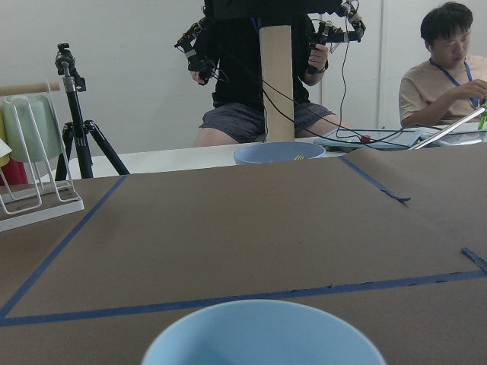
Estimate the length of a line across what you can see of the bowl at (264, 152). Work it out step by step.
Real size ≈ 19.7 cm
Edges: (233, 155), (324, 147)
Size in the image = √((324 − 233)² + (155 − 147)²) = 91 px
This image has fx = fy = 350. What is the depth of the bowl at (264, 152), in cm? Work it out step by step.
Depth = focal length × real size ÷ size in the image = 350 × 19.7 ÷ 91 = 75.8 cm
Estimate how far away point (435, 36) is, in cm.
145.6
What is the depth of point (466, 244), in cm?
33.6
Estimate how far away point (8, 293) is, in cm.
31.5
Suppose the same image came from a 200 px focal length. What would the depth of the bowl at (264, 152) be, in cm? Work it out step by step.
Depth = focal length × real size ÷ size in the image = 200 × 19.7 ÷ 91 = 43.3 cm
